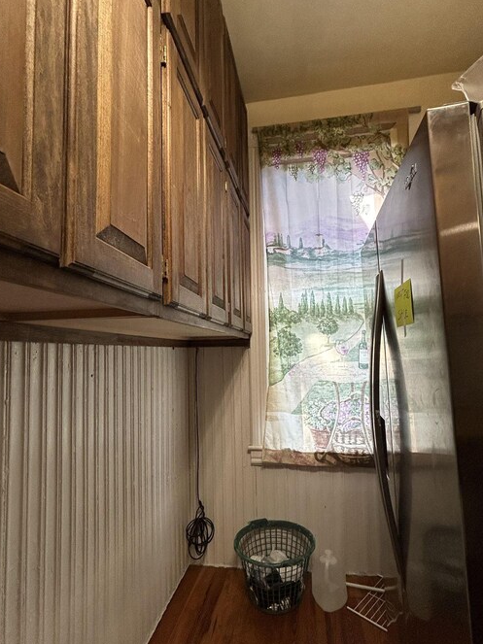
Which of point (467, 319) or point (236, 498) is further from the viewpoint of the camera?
point (236, 498)

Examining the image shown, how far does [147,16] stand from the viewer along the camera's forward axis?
0.73 metres

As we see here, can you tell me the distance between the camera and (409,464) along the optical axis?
88 centimetres

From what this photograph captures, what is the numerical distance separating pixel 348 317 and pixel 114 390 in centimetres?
119

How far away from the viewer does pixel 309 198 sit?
188 cm

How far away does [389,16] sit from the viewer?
1.54 metres

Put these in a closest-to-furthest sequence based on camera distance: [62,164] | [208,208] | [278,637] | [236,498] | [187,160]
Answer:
[62,164]
[187,160]
[208,208]
[278,637]
[236,498]

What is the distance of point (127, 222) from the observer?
1.92 feet

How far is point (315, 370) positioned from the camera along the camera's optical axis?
5.87ft

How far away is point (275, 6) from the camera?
149 centimetres

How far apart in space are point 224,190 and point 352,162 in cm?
90

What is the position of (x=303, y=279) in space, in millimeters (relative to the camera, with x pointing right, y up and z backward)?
(341, 227, -1848)

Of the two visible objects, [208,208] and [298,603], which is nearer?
[208,208]

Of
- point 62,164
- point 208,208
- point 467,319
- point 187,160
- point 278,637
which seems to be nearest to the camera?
point 62,164

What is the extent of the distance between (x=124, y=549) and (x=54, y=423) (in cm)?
61

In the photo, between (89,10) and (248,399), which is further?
(248,399)

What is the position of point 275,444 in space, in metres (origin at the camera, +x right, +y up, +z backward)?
(0.19, -0.66, -1.80)

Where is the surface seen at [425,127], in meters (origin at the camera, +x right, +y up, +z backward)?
(0.38, 0.40, -0.71)

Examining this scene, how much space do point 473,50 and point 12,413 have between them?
2475 mm

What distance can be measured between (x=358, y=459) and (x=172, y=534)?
98cm

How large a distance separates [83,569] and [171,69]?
1356 millimetres

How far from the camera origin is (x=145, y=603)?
1.33 m

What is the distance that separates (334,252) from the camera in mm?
1817
